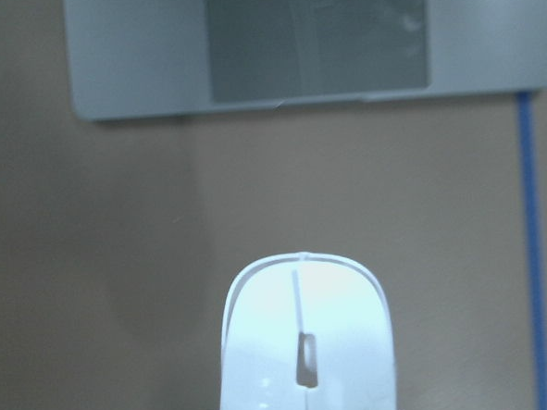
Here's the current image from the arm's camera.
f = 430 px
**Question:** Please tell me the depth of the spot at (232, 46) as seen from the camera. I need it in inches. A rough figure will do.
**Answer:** 11 in.

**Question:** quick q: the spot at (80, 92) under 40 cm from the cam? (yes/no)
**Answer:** Yes.

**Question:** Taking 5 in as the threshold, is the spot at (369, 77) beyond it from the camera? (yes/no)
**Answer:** Yes.

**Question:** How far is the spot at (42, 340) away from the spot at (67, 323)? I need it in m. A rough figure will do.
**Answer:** 0.02 m.

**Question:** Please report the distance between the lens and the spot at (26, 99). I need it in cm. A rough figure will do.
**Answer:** 27 cm.

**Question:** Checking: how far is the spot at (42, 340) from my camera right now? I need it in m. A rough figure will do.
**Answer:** 0.28 m.

